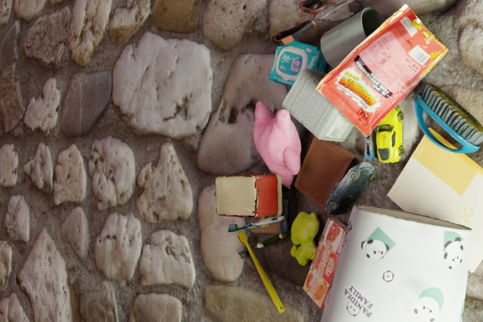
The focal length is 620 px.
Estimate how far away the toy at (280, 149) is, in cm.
122.5
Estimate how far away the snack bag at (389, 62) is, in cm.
104.3
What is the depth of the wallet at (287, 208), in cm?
126.3
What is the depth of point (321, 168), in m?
1.158
